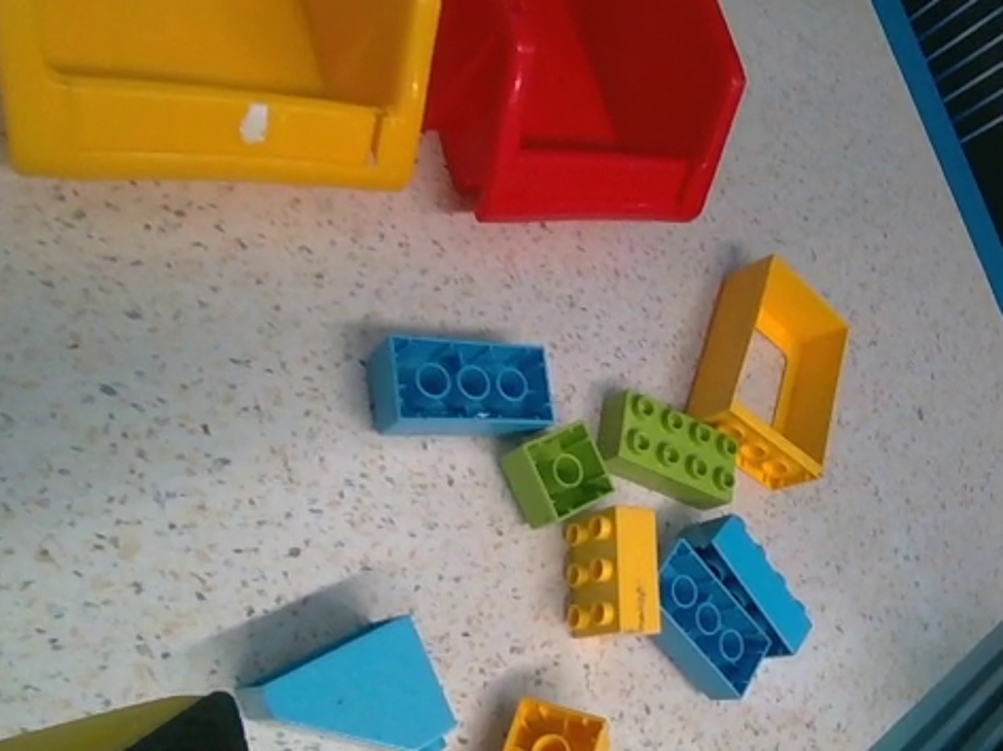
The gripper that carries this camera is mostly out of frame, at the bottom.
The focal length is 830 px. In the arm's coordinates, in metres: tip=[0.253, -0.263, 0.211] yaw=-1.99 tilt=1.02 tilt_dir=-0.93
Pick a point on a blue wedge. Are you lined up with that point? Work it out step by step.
Blue wedge: pixel (357, 686)
Where the gripper would land if lowered vertically: (217, 746)
Error right in the picture ≈ 0.029 m
Error up in the picture ≈ 0.017 m
Picture right, in the arm's axes = (cos(yaw), sin(yaw)) = (cos(-1.99), sin(-1.99)) = (-0.407, -0.913)
Picture up, in the arm's axes = (-sin(yaw), cos(yaw)) = (0.913, -0.407)
Move = error right · picture right + error up · picture up = 0.029 · (-0.407, -0.913) + 0.017 · (0.913, -0.407) = (0.004, -0.033) m
Goal = tip + move = (0.253, -0.263) + (0.004, -0.033) = (0.257, -0.296) m
Distance to move = √(0.004² + (-0.033)²) = 0.033 m
Lined up (within 0.02 m)? 0.033 ≥ 0.02, so no
